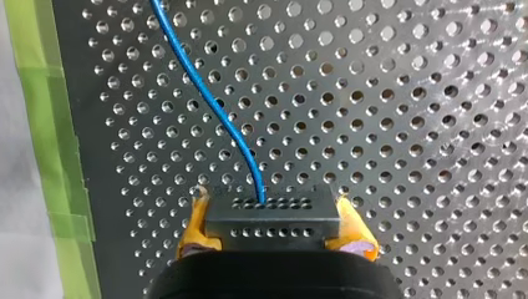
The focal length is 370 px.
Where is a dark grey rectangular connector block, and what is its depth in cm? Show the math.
Position in the image: (290, 223)
Edge pixels: (205, 223), (338, 216)
Apparent size = √((338 - 205)² + (223 - 216)²) = 133 px
Actual size ≈ 4.3 cm
Distance from the camera = focal length × actual size / apparent size = 370 × 4.3 / 133 = 12.0 cm
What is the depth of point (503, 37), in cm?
23.6
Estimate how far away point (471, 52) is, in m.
0.241
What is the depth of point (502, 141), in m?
0.255
